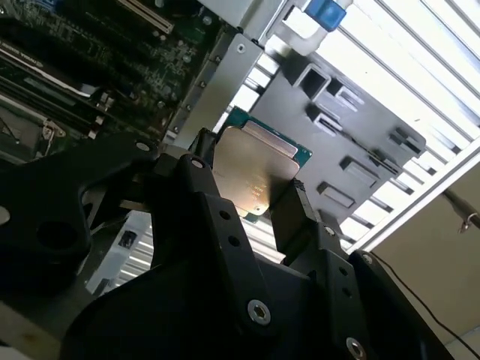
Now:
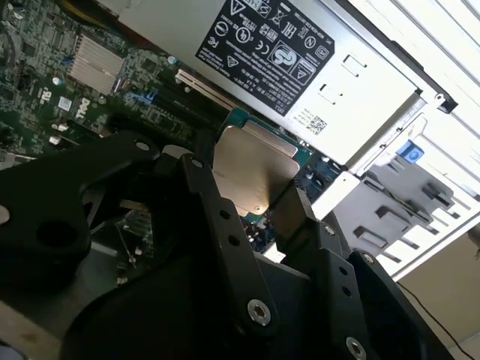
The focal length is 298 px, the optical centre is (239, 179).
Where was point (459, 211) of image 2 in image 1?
[435, 165]
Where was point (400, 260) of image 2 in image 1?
[372, 226]
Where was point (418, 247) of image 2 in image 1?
[391, 210]
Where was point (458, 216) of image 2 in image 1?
[434, 172]
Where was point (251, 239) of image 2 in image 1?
hidden
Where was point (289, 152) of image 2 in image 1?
moved
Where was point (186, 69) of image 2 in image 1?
out of view
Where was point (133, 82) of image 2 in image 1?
out of view
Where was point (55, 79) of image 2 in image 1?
out of view
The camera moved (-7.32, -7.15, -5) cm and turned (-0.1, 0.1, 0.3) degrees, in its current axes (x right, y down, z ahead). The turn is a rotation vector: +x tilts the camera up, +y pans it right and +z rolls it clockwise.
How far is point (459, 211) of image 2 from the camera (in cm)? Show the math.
In image 1: (435, 165)
Lens distortion: small
Without the rotation = (435, 165) rotated by (0.1, -0.1, -0.3) degrees = (434, 163)
Disparity in y = 163 - 211 = -48 px
Pixels from centre = 163 - 179 = -16 px
Depth = (focal length * move down - pixels from centre * move ahead) / disparity = (298 * (-7.15) - (-16) * (-5)) / (-48) = (-2130.7 - 80) / (-48) = -2210.7 / (-48) = 46.1 cm
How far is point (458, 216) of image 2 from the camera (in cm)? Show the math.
In image 1: (434, 172)
Lens distortion: small
Without the rotation = (434, 172) rotated by (0.1, -0.1, -0.3) degrees = (433, 170)
Disparity in y = 170 - 216 = -46 px
Pixels from centre = 170 - 179 = -9 px
Depth = (focal length * move down - pixels from centre * move ahead) / disparity = (298 * (-7.15) - (-9) * (-5)) / (-46) = (-2130.7 - 45) / (-46) = -2175.7 / (-46) = 47.3 cm
